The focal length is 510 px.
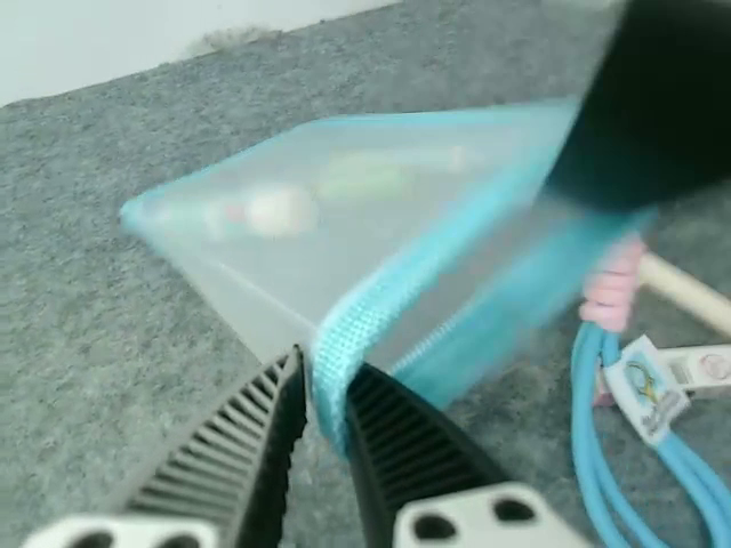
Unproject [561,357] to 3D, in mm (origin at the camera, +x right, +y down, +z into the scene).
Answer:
(75, 30, 197)

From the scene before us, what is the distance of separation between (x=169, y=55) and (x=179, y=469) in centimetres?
35.4

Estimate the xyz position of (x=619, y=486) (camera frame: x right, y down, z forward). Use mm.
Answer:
(84, 69, 171)

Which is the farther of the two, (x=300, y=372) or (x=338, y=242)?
(x=338, y=242)

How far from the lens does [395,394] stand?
105 millimetres

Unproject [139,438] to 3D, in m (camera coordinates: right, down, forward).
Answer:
(-0.088, 0.063, 0.203)

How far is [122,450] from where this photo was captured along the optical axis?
20.2 cm

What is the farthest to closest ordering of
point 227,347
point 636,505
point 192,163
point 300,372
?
1. point 192,163
2. point 227,347
3. point 636,505
4. point 300,372

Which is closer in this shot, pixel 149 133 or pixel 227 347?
pixel 227 347

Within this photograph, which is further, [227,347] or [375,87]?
[375,87]

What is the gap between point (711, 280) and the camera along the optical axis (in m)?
0.204

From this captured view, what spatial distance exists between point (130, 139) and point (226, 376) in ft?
0.609

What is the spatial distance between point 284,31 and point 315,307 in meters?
0.251

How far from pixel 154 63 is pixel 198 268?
20.0cm

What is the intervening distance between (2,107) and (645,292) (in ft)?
1.320

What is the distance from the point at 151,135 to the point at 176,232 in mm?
92

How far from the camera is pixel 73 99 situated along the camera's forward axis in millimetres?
346

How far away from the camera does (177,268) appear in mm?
249

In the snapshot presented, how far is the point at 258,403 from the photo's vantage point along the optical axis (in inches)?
3.93

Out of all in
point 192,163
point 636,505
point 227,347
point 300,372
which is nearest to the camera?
point 300,372

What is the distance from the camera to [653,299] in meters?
0.206

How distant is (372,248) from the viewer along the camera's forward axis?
0.740ft

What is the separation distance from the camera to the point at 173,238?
0.261 meters
